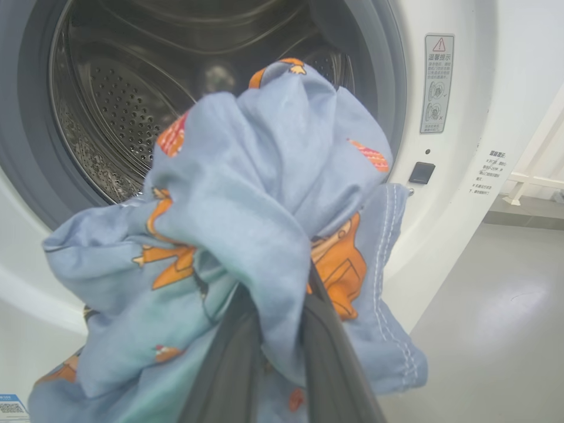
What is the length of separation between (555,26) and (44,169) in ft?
1.366

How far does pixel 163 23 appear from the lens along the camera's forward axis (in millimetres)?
421

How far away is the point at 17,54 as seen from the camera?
170 mm

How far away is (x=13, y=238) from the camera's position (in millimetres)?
236

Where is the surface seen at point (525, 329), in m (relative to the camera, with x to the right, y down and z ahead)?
(0.663, 0.322, 0.746)

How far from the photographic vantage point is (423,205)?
0.973ft

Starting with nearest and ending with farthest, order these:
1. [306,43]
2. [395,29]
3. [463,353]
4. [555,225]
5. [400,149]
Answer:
[395,29], [400,149], [306,43], [463,353], [555,225]

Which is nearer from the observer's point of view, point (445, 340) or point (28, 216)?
point (28, 216)

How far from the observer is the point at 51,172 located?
23.1 cm

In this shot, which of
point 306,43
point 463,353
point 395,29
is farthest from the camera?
point 463,353

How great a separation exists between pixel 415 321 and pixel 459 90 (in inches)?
11.91

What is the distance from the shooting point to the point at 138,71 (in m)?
0.437

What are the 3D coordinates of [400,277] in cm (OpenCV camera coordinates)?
(13.8, 7.7, 33.1)

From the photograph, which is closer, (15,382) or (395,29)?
(395,29)

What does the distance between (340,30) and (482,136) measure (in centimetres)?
15.6

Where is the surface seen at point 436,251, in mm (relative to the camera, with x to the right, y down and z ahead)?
(174, 46, 318)

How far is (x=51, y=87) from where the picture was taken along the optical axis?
223 millimetres

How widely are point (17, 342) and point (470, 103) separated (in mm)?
485

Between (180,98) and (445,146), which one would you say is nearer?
(445,146)

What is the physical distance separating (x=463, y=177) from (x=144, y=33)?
0.472 metres

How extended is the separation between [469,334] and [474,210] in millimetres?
580

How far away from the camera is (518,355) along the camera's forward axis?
26.19 inches

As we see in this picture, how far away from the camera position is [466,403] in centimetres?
54.4
